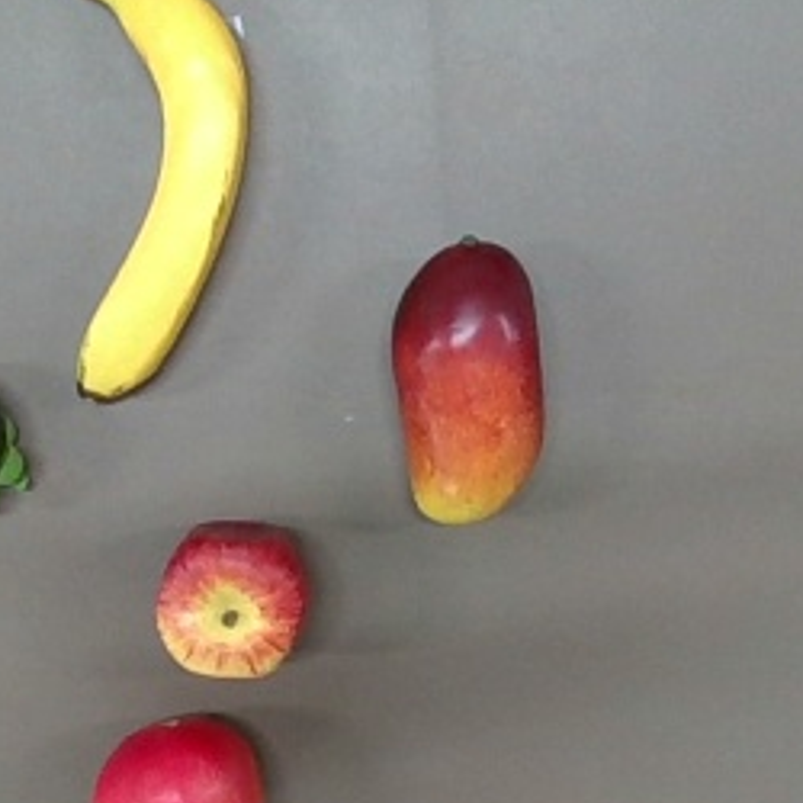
Prompt: Should someone behind the camera, looking the same way, grab the banana with their right or left hand if they want to reach across their body?
Response: right

Prompt: For someone being photographed and looking back at this camera, is the apple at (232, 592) on their left or right?
Response: right

Prompt: Measuring in pixels up from the bottom edge of the photo, is the apple at a greater height than the banana?
Response: no

Prompt: Taking image rows numbered from the bottom, is the row of the apple minus the row of the banana negative or positive?
Response: negative

